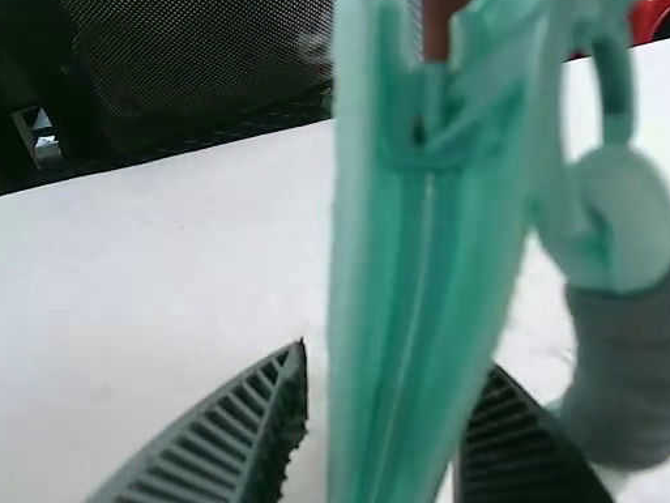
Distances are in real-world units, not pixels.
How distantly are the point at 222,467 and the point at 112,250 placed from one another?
0.995ft

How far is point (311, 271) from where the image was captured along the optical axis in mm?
328

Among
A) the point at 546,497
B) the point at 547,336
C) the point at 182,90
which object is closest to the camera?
the point at 546,497

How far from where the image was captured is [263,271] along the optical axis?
1.097 feet

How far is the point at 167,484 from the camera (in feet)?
0.287

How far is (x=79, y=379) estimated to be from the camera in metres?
0.300

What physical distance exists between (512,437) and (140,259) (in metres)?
0.301

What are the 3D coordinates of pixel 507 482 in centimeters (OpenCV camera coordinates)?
(2.5, 3.3, 8.6)

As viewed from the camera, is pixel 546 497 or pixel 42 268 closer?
pixel 546 497

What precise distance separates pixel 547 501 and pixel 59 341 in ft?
0.976

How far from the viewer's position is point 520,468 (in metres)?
0.088

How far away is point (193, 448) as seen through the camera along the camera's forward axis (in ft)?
0.310

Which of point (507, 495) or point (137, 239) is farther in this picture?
point (137, 239)

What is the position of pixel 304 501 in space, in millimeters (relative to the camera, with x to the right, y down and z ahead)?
(-12, 99, 236)

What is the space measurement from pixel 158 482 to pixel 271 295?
0.232 meters

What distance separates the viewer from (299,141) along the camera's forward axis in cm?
42.1

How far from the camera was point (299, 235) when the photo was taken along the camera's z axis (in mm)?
350

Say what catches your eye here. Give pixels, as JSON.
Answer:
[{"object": "pen", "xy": [413, 268]}, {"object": "grey charm", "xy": [644, 361]}, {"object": "pouch", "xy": [409, 307]}]
